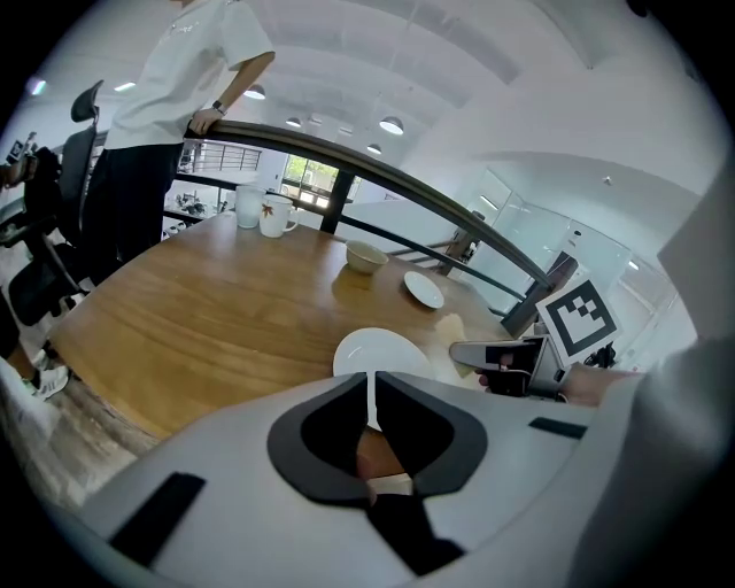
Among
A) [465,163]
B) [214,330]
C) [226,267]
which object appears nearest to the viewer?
[214,330]

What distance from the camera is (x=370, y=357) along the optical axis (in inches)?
9.29

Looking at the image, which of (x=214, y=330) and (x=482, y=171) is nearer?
(x=214, y=330)

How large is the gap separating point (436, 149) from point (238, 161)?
4.697 m

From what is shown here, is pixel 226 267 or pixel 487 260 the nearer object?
pixel 226 267

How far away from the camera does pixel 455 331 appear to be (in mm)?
233

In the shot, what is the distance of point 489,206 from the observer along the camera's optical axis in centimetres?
306.2

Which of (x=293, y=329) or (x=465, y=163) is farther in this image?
(x=465, y=163)

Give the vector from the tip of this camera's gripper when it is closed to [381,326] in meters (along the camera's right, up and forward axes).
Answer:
(0.014, -0.006, 0.193)

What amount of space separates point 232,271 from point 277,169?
5034mm

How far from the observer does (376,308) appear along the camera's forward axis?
1.113 ft

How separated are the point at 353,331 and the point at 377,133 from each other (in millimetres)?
4989

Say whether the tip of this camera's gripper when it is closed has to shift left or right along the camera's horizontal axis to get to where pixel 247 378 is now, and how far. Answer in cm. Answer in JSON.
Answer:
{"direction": "left", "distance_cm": 13.3}

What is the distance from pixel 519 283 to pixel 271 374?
13.643 feet

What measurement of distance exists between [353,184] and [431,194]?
11.28 inches

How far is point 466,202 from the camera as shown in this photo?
2.865 metres

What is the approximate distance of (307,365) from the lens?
0.626ft

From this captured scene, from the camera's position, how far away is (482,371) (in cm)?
17.2

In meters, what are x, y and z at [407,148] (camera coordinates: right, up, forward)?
(0.882, 3.395, 3.352)

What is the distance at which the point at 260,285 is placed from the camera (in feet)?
0.845

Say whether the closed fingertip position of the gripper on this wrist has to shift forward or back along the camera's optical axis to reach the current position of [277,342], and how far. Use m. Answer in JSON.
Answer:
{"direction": "forward", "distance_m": 0.087}

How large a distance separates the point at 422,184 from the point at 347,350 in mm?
611

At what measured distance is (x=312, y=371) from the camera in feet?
0.615

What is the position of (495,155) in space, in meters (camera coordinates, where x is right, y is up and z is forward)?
(1.769, 1.937, 1.740)

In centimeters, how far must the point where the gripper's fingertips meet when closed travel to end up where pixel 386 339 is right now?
16.2

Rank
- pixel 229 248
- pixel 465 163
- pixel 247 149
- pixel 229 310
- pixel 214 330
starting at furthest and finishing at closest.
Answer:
pixel 247 149
pixel 465 163
pixel 229 248
pixel 229 310
pixel 214 330

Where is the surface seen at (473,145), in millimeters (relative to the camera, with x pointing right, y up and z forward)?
(1703, 2423, 2078)
